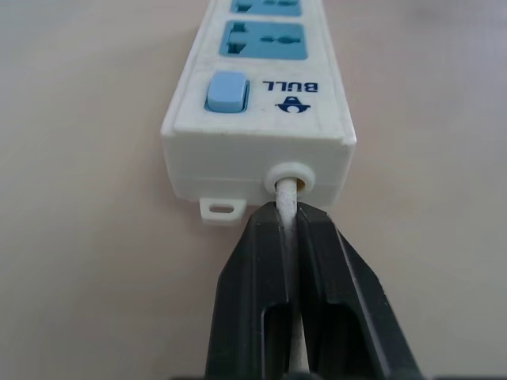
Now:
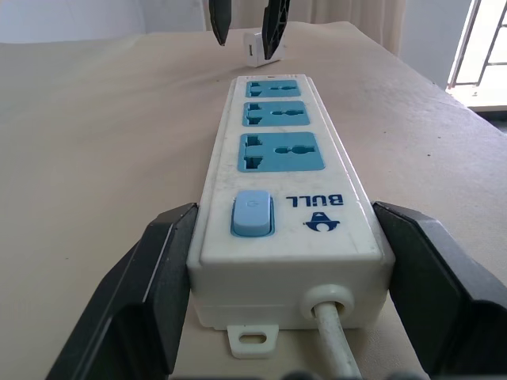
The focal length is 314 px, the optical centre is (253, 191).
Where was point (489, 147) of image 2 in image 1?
out of view
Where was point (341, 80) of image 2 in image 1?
out of view
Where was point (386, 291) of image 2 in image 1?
on the gripper
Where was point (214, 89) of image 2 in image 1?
out of view
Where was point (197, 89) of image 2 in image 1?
out of view
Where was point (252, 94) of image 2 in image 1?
out of view
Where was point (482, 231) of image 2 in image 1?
out of view
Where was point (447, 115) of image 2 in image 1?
out of view
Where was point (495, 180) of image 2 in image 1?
out of view
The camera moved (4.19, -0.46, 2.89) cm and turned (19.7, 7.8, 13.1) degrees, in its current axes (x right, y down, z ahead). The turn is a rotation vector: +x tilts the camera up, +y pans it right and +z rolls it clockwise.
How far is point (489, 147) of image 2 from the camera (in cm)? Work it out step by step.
Same point in image 1: out of view, so can't triangulate
Estimated depth ~ 18.9 cm
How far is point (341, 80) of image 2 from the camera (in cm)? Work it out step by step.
Same point in image 1: out of view, so can't triangulate
Estimated depth ~ 31.1 cm
